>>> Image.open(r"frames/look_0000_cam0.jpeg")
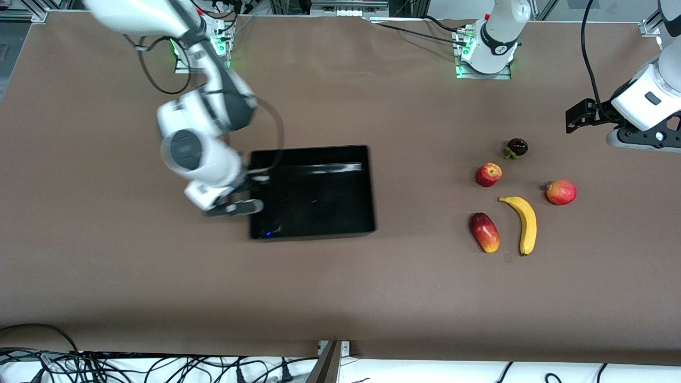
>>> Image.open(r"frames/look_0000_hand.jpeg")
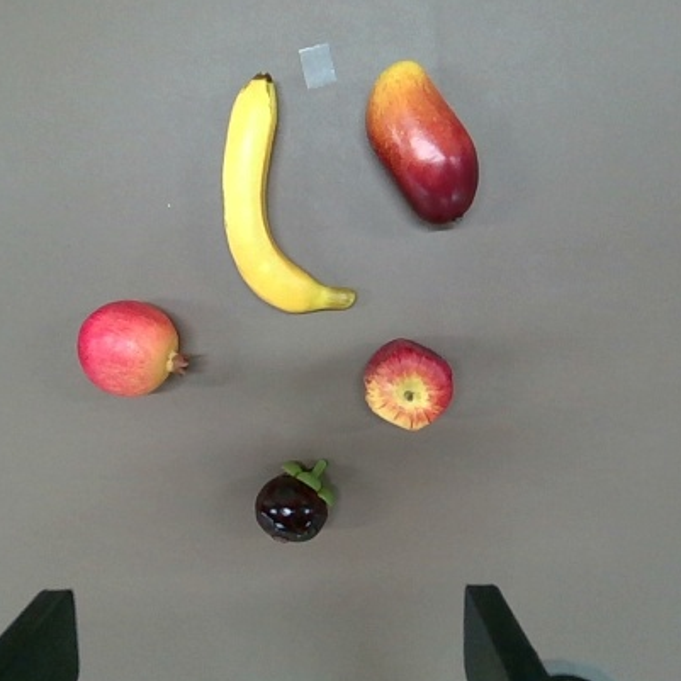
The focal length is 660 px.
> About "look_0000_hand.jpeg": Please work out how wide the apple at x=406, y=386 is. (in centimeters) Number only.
7.0
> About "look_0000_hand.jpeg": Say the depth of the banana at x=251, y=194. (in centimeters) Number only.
51.7
